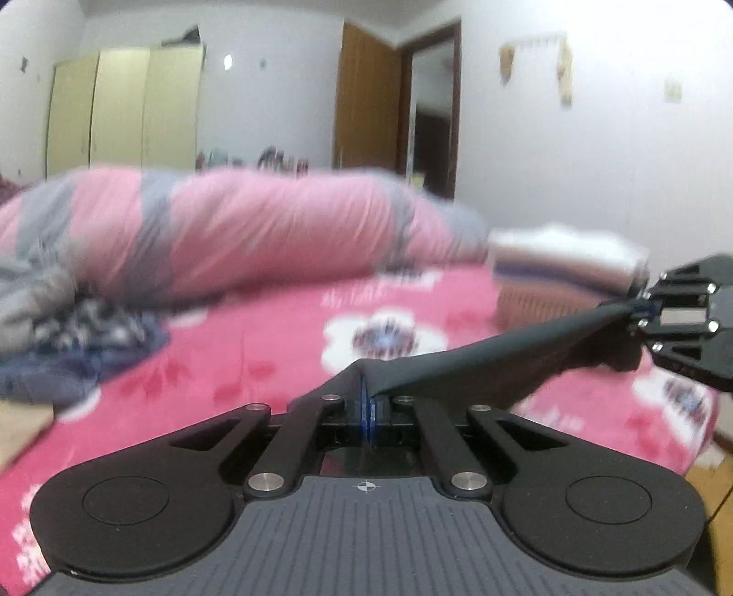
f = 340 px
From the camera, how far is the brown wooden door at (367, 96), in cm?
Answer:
223.0
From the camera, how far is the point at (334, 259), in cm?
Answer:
81.4
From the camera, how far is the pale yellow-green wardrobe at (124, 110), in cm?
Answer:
136.5
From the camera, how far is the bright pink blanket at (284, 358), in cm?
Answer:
53.7
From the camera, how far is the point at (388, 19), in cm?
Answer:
219.7
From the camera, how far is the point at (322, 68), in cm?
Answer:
215.7
